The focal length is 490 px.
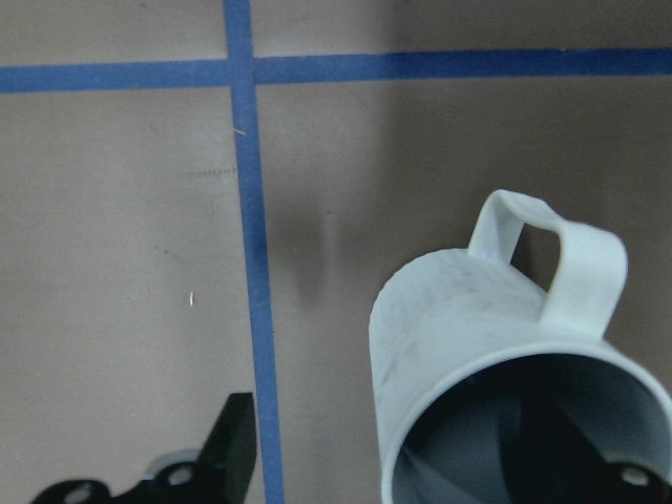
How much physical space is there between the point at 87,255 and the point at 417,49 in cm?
16.1

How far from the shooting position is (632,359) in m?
0.23

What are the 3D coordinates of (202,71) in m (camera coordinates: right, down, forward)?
(-0.055, -0.069, 0.188)

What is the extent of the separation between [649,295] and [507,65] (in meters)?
0.12

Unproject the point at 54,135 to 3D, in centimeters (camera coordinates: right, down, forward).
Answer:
(-11.6, -4.6, 19.4)

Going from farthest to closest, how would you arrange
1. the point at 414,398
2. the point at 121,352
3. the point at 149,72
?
1. the point at 121,352
2. the point at 149,72
3. the point at 414,398

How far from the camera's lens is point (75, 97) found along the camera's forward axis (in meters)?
0.19

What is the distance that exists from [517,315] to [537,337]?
1.4cm

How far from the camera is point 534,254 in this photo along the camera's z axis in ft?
0.70

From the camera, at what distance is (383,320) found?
7.47 inches

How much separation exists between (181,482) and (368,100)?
0.482ft

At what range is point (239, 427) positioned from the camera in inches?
4.81

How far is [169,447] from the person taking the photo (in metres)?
0.24

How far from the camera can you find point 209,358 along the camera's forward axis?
228mm

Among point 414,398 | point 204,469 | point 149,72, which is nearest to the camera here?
point 204,469

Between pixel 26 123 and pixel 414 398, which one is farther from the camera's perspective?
pixel 26 123

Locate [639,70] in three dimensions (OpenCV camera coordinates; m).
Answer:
(0.114, -0.070, 0.189)

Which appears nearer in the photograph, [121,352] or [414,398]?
[414,398]

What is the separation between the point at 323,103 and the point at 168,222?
8.2 centimetres

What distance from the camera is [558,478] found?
118 millimetres

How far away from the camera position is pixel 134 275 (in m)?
0.21

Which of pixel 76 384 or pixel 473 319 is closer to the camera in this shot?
pixel 473 319
